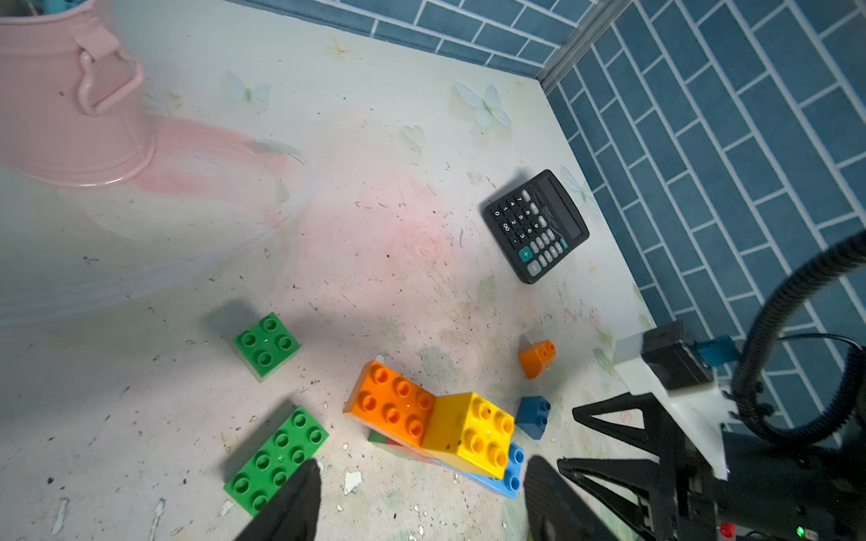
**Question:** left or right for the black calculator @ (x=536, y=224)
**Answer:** Right, I think.

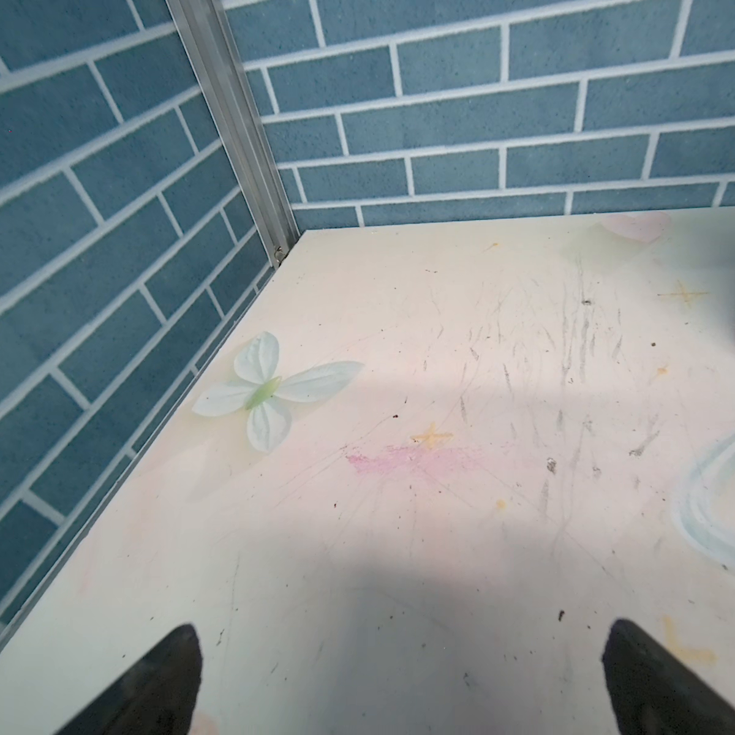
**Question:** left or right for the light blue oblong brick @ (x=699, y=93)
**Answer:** Right, I think.

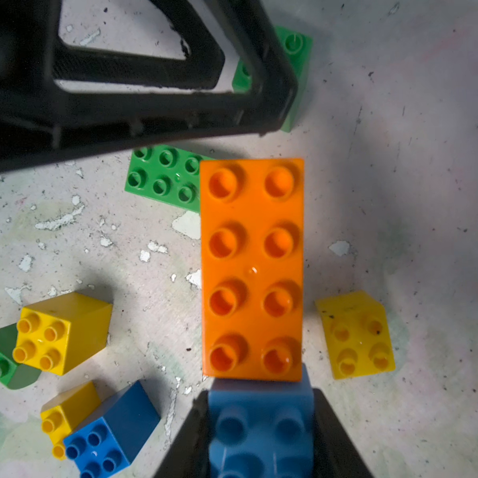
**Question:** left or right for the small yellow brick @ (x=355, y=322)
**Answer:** Right, I think.

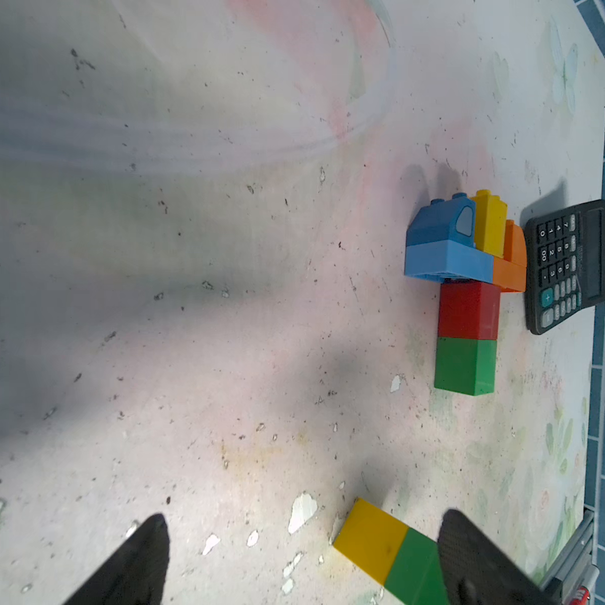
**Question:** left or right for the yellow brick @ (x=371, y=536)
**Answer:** Right, I think.

